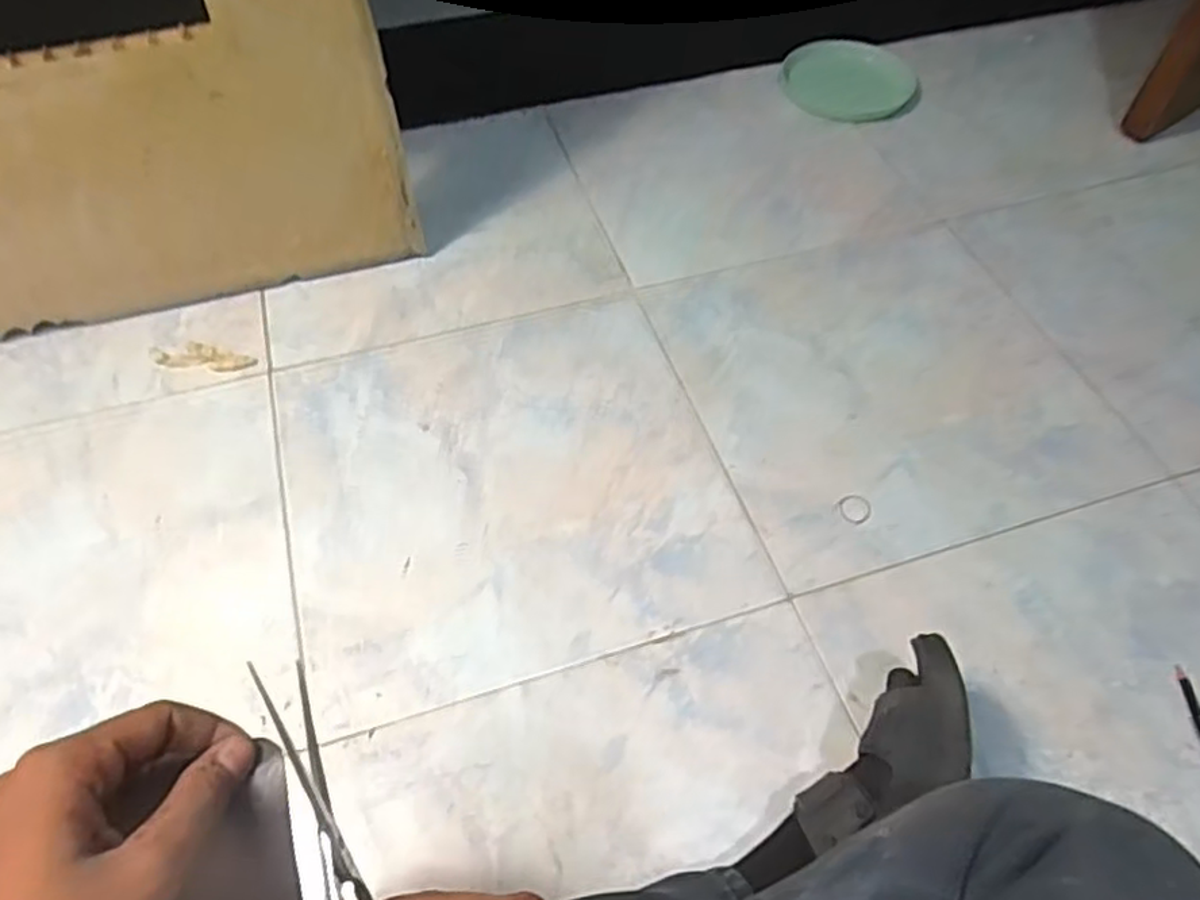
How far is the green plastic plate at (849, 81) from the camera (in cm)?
112.8
